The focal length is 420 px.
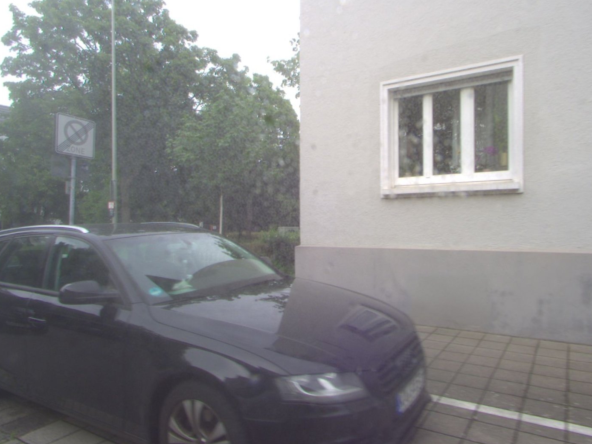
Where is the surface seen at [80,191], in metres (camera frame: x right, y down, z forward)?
(-17.86, -2.46, 35.80)

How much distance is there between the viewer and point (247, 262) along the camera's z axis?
3.84 m

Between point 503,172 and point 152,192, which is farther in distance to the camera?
point 152,192

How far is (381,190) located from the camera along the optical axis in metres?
5.98

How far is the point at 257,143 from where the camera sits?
50.0ft

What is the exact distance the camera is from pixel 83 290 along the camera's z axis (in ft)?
11.2

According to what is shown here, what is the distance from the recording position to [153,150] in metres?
23.8

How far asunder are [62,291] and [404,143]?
4937 millimetres

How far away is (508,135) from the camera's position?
5389 millimetres

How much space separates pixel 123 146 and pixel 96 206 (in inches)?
305

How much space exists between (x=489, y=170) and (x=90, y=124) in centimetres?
618

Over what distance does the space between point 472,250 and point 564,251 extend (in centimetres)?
101

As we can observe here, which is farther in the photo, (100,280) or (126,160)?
(126,160)

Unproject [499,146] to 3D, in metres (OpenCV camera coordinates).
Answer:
(2.83, -1.01, 5.69)

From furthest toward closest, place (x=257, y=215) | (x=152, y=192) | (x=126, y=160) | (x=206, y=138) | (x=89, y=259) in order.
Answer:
(x=257, y=215) → (x=152, y=192) → (x=126, y=160) → (x=206, y=138) → (x=89, y=259)

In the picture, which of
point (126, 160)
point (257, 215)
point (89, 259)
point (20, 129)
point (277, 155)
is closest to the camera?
point (89, 259)

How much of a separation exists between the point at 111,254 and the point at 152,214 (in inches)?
1184

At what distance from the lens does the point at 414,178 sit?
5984 mm

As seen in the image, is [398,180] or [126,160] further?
[126,160]

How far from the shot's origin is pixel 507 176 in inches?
207

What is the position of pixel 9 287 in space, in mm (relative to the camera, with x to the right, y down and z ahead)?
(-2127, 470, 3229)

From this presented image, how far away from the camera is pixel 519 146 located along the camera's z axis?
501cm

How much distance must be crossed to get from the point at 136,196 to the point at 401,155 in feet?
84.4
